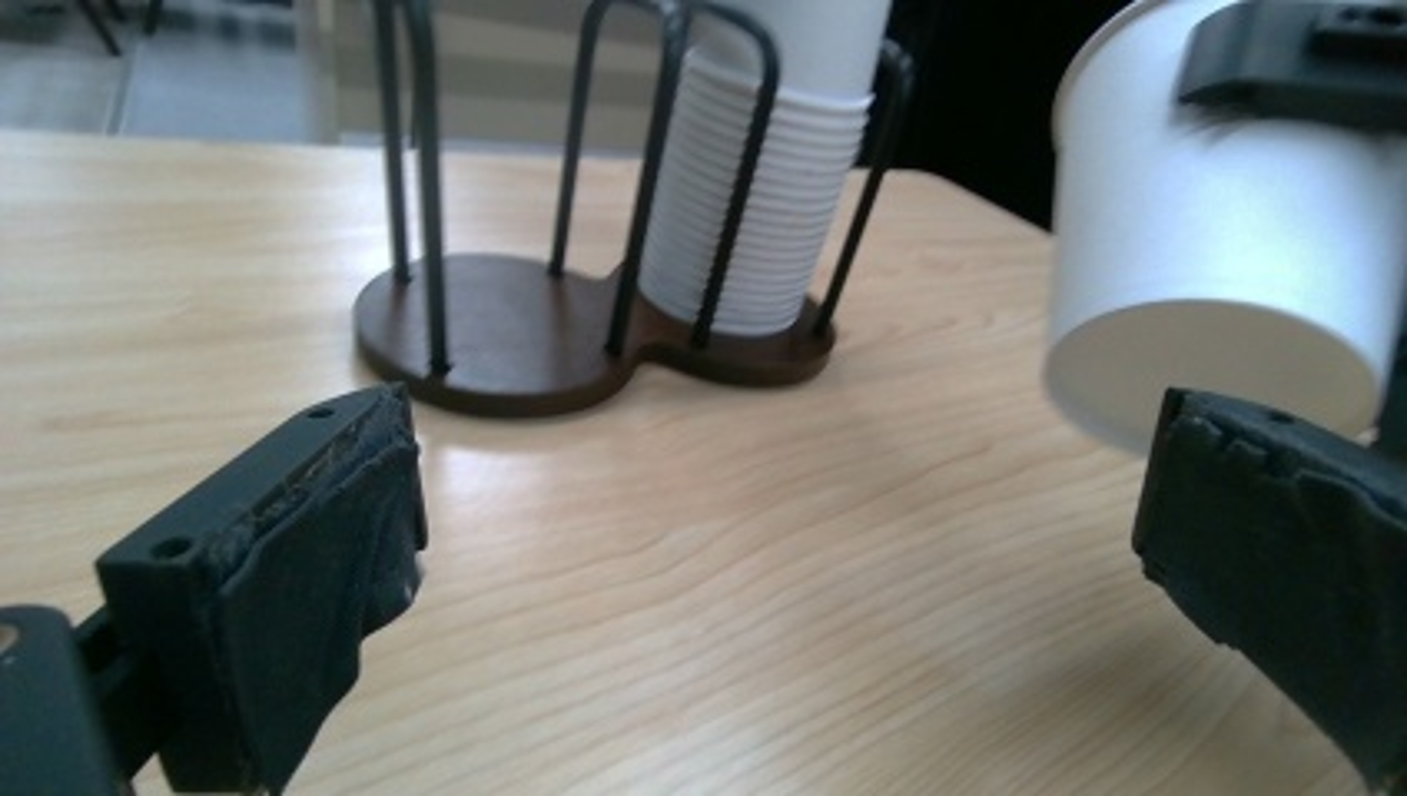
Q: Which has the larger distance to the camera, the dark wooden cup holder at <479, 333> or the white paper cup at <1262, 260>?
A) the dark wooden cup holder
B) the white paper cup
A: A) the dark wooden cup holder
